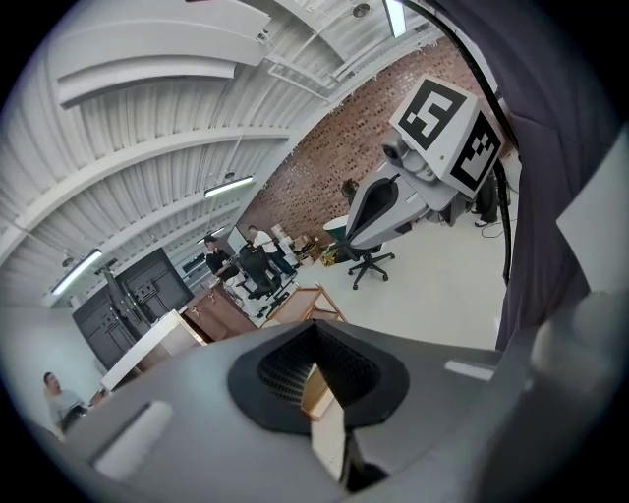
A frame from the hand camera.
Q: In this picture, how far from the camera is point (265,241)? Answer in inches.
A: 130.7 inches
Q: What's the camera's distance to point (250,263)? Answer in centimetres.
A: 200.3 centimetres
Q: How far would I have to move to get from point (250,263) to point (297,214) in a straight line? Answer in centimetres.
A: 216.7 centimetres
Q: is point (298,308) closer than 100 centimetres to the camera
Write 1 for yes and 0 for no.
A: 1
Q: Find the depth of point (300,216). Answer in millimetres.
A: 3793 millimetres
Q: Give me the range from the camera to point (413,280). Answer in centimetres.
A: 131.0 centimetres
